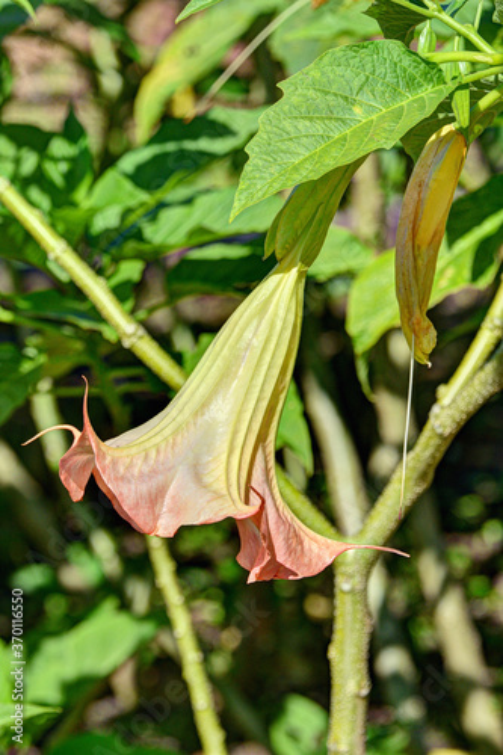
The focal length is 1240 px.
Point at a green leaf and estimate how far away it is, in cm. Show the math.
Pixel: (339, 115)
Edge pixels: (236, 195), (425, 61)
Size in the image = sqrt((425 - 236)^2 + (195 - 61)^2) = 232 px
Actual size ≈ 11.8 cm
Depth = focal length * actual size / size in the image = 1240 * 11.8 / 232 = 63.1 cm
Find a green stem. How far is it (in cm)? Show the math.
Pixel: (429, 453)
Edge pixels: (361, 567), (500, 351)
Size in the image = sqrt((500 - 361)^2 + (567 - 351)^2) = 257 px
Actual size ≈ 15.7 cm
Depth = focal length * actual size / size in the image = 1240 * 15.7 / 257 = 75.8 cm
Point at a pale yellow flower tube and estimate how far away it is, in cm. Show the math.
Pixel: (221, 437)
Edge pixels: (166, 536), (342, 171)
Size in the image = sqrt((342 - 166)^2 + (536 - 171)^2) = 405 px
Actual size ≈ 21.8 cm
Depth = focal length * actual size / size in the image = 1240 * 21.8 / 405 = 66.7 cm
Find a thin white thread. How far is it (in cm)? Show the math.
Pixel: (407, 428)
Edge pixels: (401, 518), (413, 334)
Size in the image = sqrt((413 - 401)^2 + (518 - 334)^2) = 184 px
Actual size ≈ 10.0 cm
Depth = focal length * actual size / size in the image = 1240 * 10.0 / 184 = 67.4 cm
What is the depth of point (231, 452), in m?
0.67
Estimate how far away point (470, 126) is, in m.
0.66
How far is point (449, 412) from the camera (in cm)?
76.2
